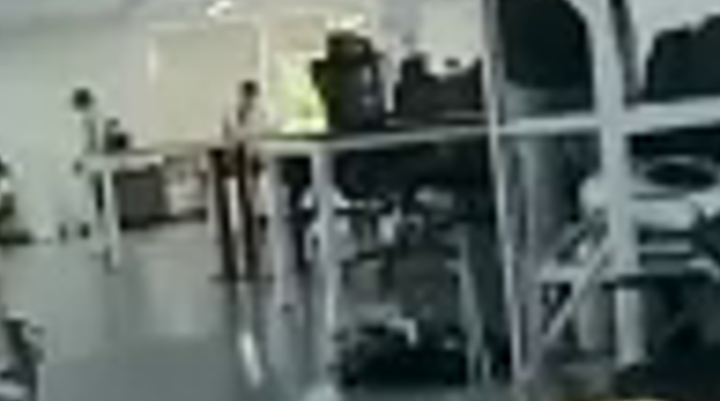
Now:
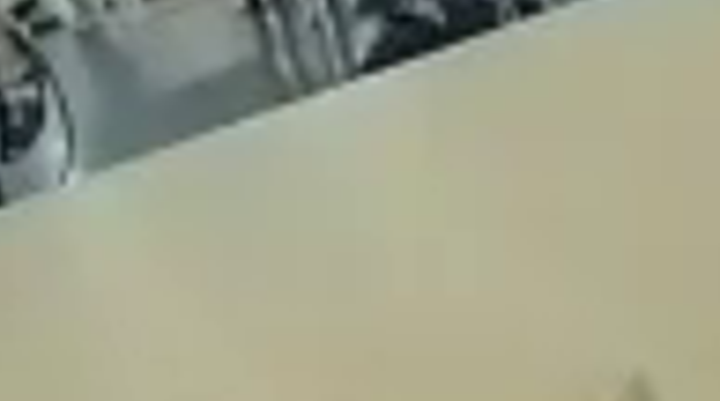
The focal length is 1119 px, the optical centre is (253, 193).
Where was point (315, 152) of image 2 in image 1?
out of view
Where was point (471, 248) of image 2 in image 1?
out of view
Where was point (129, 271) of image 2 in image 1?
out of view
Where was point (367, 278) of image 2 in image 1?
out of view
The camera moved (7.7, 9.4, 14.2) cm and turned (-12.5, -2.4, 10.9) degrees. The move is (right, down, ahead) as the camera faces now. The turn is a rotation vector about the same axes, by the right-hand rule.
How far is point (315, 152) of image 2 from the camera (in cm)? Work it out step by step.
Same point in image 1: out of view, so can't triangulate
Estimated depth ≈ 79.0 cm
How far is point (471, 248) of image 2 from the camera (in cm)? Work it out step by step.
Same point in image 1: out of view, so can't triangulate
Estimated depth ≈ 53.5 cm
